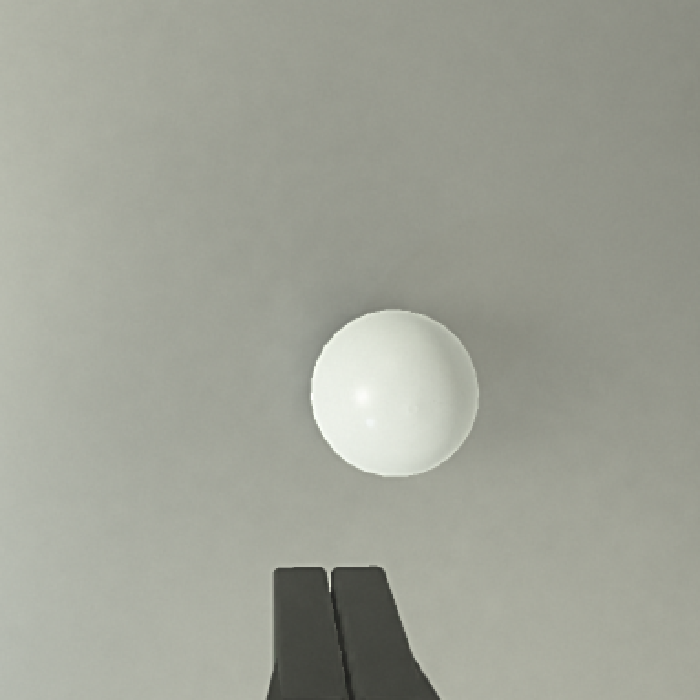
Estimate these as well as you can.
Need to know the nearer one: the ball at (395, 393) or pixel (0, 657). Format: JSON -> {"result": "ball at (395, 393)"}
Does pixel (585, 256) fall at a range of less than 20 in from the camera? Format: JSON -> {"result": true}
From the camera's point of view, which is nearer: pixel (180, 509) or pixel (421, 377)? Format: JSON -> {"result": "pixel (421, 377)"}
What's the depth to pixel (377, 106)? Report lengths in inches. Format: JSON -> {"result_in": 9.9}
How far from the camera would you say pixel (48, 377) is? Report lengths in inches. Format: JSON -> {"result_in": 9.7}
